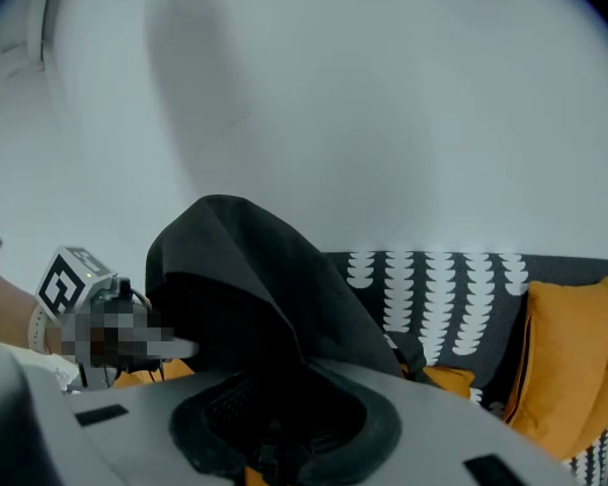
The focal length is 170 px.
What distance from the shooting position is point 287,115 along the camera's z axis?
0.242 metres

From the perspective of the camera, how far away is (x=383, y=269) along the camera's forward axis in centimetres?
27.7

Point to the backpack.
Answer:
(236, 280)

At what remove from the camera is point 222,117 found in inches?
10.89

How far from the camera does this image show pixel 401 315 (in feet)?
0.845

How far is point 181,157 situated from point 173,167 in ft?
0.171

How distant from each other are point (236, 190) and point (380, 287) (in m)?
0.344

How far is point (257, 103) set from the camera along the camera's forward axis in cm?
24.4

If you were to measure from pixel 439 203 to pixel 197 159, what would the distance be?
0.477m

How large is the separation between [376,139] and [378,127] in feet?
0.051

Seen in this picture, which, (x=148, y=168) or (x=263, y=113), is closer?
(x=263, y=113)

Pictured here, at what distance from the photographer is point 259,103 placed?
24.3cm

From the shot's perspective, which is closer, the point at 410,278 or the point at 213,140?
the point at 410,278

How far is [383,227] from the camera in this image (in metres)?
0.285

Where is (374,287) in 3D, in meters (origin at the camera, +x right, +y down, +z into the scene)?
(0.118, 0.072, 0.274)

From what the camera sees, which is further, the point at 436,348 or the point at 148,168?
the point at 148,168

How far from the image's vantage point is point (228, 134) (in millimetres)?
295

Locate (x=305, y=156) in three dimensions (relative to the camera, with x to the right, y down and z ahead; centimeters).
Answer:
(0.3, -14.0, 27.2)
